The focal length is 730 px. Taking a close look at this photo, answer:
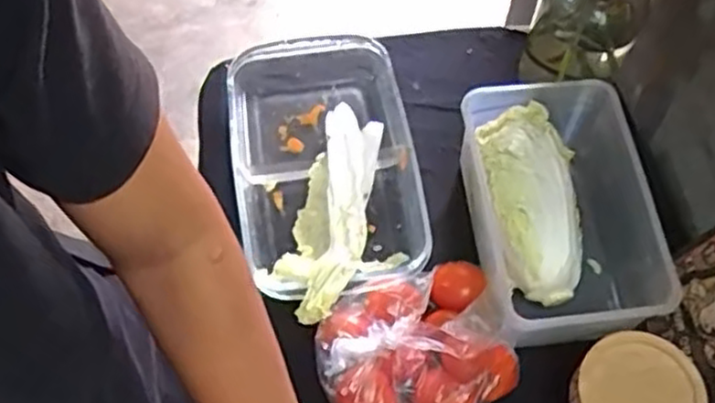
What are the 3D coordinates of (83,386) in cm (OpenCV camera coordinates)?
(-14.0, 9.4, 37.3)

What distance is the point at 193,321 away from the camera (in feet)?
1.385

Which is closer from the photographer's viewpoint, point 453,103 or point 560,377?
point 560,377

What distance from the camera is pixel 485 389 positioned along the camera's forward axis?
625 mm

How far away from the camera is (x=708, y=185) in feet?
2.457

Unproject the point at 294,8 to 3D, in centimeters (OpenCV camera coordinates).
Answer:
(-16.0, -49.3, 186.8)

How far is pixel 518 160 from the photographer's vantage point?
67.5 centimetres

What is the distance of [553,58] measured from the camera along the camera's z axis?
784 mm

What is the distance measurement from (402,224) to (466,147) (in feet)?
0.328

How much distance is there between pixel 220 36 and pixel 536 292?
131.3 centimetres

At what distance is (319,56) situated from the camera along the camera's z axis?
0.796m

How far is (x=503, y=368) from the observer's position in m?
0.635

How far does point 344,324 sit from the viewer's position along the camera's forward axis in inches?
25.38

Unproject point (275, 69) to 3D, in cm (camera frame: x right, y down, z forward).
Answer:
(-8.9, -14.3, 79.1)

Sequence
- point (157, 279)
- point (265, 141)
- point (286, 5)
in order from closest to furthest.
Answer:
1. point (157, 279)
2. point (265, 141)
3. point (286, 5)

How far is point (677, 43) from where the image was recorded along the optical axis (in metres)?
0.755

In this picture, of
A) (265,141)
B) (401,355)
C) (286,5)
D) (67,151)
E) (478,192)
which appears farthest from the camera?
(286,5)

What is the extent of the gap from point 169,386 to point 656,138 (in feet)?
1.942

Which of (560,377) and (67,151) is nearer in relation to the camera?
(67,151)

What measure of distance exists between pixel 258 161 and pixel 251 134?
1.48 inches

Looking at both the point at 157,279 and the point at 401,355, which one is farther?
the point at 401,355

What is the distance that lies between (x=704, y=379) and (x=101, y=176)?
51.1 cm

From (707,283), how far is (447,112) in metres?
0.316
